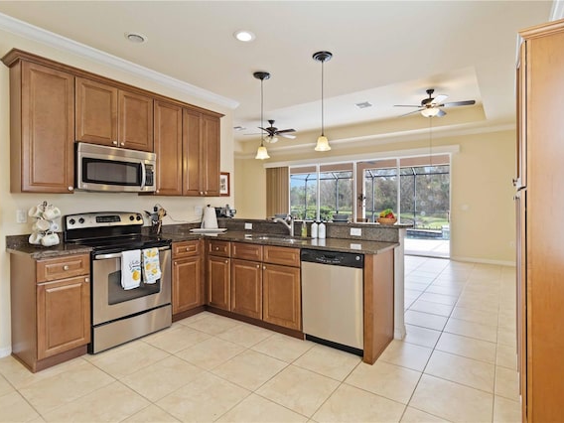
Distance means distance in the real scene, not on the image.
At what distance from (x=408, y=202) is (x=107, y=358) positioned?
654cm

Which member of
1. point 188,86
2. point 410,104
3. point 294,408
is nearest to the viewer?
point 294,408

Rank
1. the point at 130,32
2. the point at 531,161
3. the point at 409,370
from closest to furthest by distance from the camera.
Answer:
1. the point at 531,161
2. the point at 409,370
3. the point at 130,32

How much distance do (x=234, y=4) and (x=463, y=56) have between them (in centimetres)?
238

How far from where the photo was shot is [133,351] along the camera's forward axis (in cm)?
279

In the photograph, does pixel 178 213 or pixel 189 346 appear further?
pixel 178 213

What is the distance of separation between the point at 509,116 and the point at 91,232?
6.65 metres

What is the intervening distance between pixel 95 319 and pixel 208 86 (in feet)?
9.68

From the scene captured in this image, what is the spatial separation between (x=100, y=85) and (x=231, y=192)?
2203 mm

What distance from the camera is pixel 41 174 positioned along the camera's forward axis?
106 inches

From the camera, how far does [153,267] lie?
119 inches

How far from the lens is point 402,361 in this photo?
254cm

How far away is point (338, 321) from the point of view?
2.69 meters

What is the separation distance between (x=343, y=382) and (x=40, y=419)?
1898 mm

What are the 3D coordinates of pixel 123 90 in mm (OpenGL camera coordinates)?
(-1592, 1215, -3241)

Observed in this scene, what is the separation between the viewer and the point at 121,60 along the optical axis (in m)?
3.38

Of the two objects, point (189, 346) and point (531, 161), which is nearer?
point (531, 161)

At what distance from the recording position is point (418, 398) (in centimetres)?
206

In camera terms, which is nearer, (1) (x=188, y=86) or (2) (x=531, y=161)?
(2) (x=531, y=161)

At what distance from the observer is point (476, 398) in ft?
6.72

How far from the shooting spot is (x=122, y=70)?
3.50 meters

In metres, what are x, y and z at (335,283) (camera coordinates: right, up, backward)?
(0.45, -0.61, -2.68)

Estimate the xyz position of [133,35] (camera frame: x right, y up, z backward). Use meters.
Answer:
(-1.33, 1.59, -2.90)
